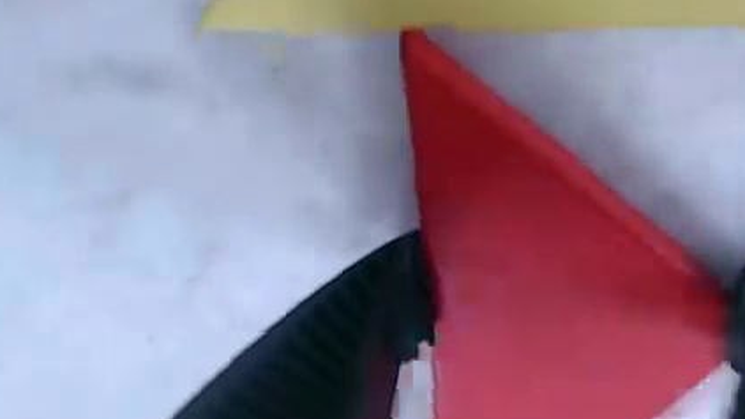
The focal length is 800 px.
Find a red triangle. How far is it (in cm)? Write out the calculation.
Pixel: (579, 320)
Opposite edges: (437, 291), (709, 275)
Span in pixels = sqrt((709 - 437)^2 + (291 - 275)^2) = 272 px
Actual span ≈ 4.3 cm
Distance from the camera = focal length * actual span / span in pixels = 800 * 4.3 / 272 = 12.6 cm
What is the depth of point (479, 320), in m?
0.131
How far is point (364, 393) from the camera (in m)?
0.096
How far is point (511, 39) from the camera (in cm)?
11.5
